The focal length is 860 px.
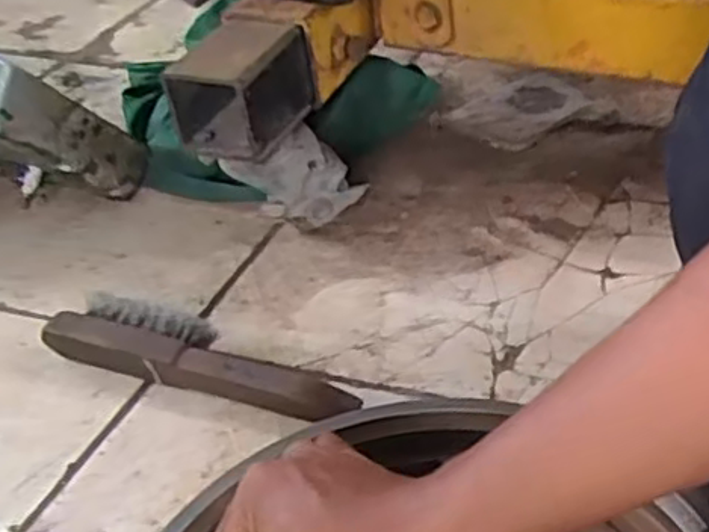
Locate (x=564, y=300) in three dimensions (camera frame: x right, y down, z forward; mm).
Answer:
(160, 25, 641)

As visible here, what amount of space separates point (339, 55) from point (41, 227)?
0.301 m

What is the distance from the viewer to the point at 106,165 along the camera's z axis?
0.772 meters

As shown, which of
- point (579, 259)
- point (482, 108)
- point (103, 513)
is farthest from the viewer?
point (482, 108)

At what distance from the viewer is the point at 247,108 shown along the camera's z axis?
0.629 metres

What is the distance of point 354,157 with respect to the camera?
803 mm

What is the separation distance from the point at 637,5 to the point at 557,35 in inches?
2.87

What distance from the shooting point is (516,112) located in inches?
34.23

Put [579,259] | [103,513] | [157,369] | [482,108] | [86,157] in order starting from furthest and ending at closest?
[482,108], [86,157], [579,259], [157,369], [103,513]

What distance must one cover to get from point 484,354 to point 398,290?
3.93 inches

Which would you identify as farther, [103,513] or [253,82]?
[253,82]

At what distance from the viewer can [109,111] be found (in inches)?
39.27

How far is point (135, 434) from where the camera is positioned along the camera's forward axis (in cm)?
57.9

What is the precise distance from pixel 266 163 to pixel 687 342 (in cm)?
41.8

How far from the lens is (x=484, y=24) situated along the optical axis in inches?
28.84

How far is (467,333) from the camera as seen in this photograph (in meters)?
0.626

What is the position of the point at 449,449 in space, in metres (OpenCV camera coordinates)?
(0.056, 0.108, 0.497)

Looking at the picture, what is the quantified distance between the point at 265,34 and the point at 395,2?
14.1cm

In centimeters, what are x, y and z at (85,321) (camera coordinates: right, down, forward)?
(-18.2, 4.0, 62.6)

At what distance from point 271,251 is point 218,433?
0.680 ft

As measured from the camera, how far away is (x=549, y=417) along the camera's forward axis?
349 mm

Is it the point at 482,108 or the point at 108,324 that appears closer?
the point at 108,324

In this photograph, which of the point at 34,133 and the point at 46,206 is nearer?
the point at 34,133
